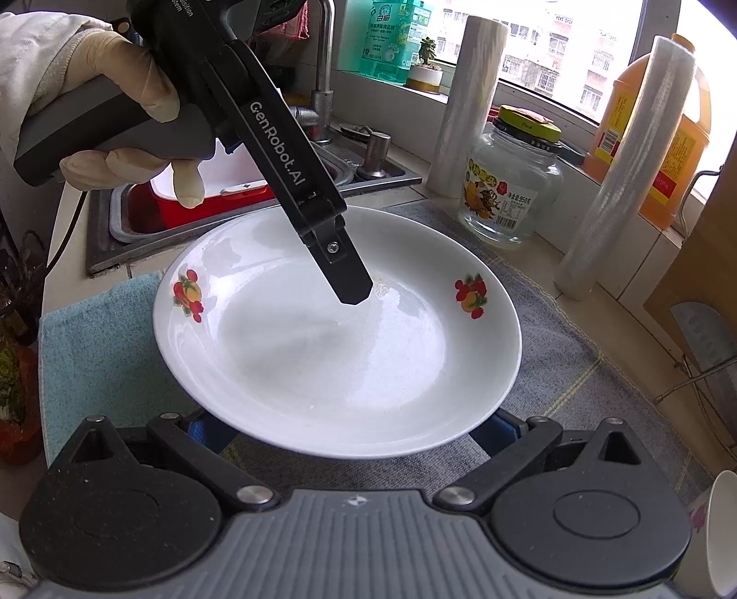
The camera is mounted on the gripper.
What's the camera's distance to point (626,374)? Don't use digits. Twenty-five centimetres.
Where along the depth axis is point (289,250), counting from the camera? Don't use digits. Twenty centimetres.
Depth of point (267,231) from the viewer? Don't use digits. Nineteen centimetres.
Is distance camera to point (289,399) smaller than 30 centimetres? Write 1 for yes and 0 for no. 1
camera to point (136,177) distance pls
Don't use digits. Fourteen centimetres.
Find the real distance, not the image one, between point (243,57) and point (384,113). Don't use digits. Fifty-three centimetres.
